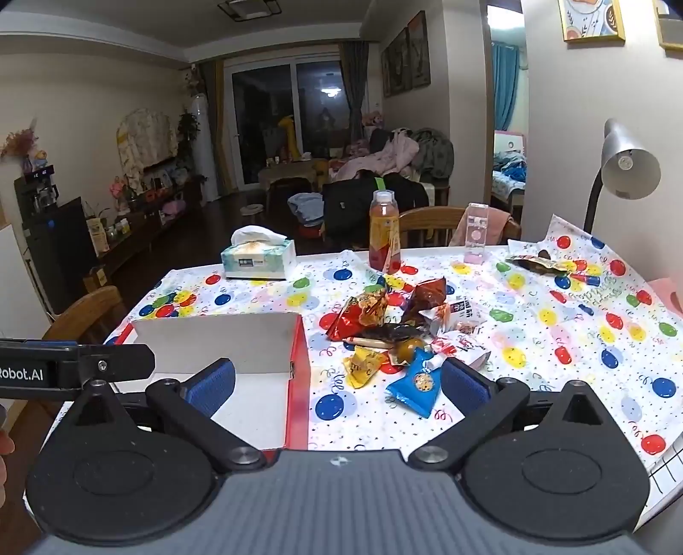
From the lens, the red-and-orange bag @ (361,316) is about 0.50 meters away.
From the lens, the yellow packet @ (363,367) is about 0.43 meters away.
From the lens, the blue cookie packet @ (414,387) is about 0.39 meters away.
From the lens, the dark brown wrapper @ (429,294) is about 0.53 meters away.
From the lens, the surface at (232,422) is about 0.38 meters away.
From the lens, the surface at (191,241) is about 3.03 meters away.
